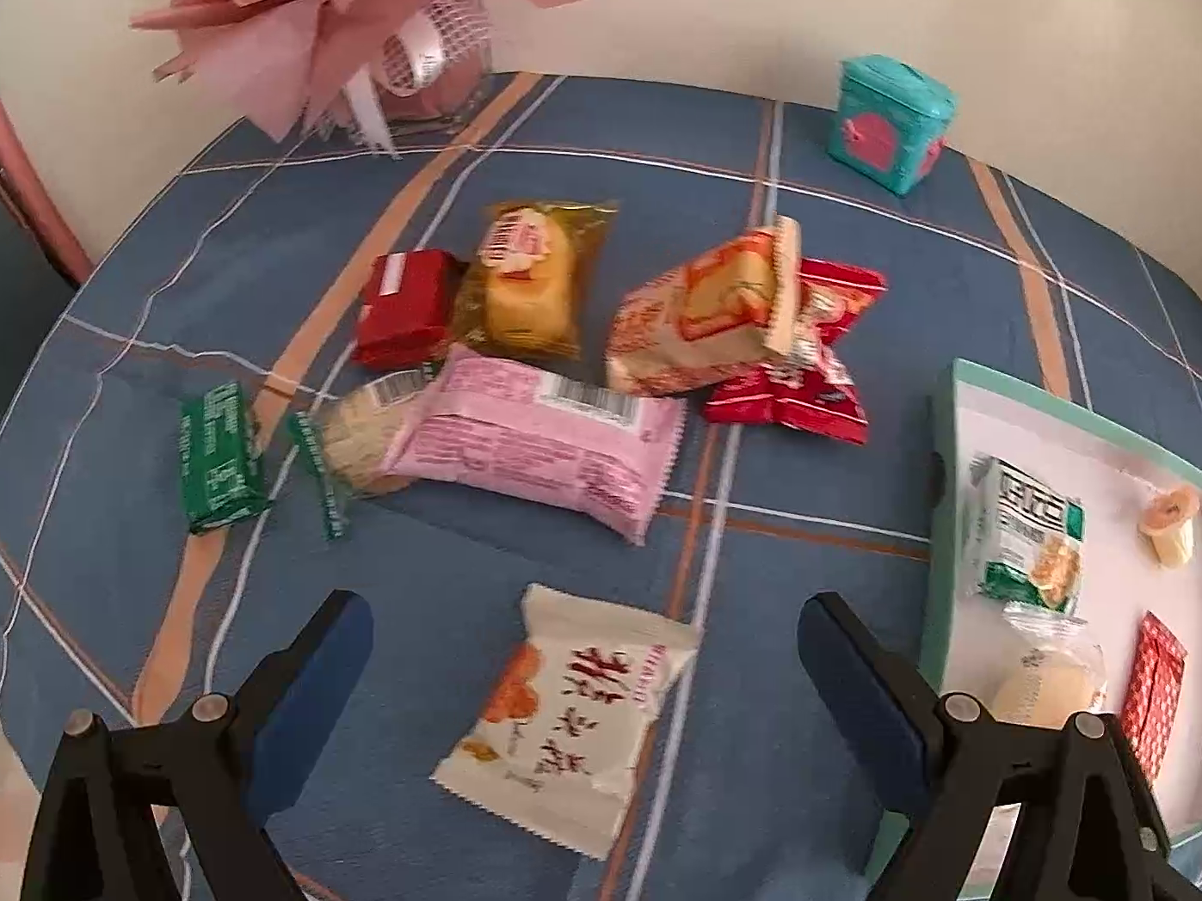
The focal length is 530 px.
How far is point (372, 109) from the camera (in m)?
0.279
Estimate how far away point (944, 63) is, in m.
0.277
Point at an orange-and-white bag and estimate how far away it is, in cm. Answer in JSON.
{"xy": [705, 312], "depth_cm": 17.8}
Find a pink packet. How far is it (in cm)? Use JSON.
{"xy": [542, 443], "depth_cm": 18.3}
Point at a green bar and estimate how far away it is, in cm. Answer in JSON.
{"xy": [218, 459], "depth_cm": 20.3}
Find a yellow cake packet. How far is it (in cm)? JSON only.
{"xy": [528, 279], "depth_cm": 22.1}
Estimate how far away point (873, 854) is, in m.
0.130
